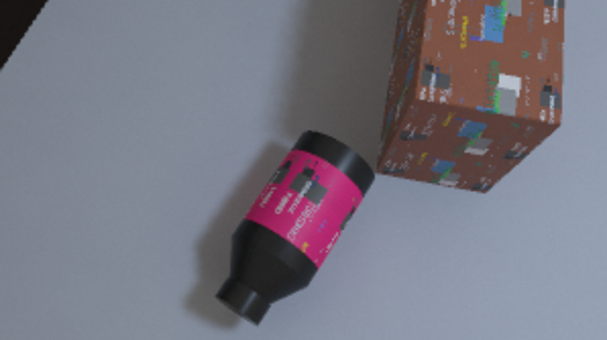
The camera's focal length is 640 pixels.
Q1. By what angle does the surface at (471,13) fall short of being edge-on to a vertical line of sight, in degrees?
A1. 90

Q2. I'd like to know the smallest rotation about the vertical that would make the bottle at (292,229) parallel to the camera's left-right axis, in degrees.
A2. 58

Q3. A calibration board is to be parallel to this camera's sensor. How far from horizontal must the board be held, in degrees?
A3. 19

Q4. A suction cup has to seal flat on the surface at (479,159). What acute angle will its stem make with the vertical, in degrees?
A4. 90

